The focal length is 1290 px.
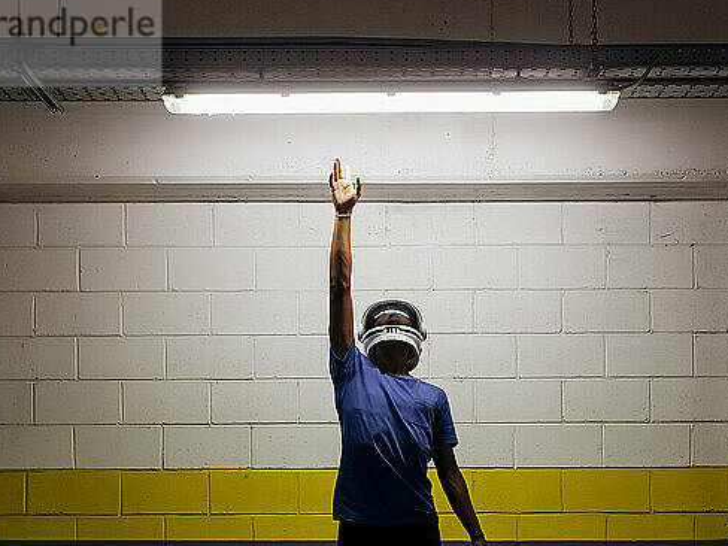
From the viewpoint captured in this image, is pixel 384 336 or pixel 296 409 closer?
pixel 384 336

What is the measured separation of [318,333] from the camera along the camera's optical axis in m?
7.11

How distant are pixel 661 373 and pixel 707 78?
181cm

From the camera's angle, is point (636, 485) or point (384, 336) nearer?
point (384, 336)

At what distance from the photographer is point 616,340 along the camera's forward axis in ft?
23.3

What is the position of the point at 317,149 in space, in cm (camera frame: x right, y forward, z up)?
(-25, 682, 65)

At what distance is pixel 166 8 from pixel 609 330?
2943mm

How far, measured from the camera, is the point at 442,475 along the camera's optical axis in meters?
5.80

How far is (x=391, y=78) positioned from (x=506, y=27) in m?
1.09

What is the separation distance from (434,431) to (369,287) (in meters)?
1.56

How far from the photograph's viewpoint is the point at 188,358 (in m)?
7.13

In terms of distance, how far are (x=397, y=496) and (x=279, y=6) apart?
106 inches

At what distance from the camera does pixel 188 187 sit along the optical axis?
22.6ft

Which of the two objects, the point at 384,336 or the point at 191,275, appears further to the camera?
the point at 191,275

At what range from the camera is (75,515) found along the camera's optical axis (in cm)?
709

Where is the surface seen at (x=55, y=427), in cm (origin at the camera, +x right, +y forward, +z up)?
(-170, 713, -85)

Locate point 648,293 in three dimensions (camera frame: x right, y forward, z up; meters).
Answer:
(1.57, 7.10, -0.11)

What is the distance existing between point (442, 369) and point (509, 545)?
1021 millimetres

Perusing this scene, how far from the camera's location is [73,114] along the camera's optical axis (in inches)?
271

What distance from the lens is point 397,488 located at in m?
5.47

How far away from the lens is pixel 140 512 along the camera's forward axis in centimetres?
708
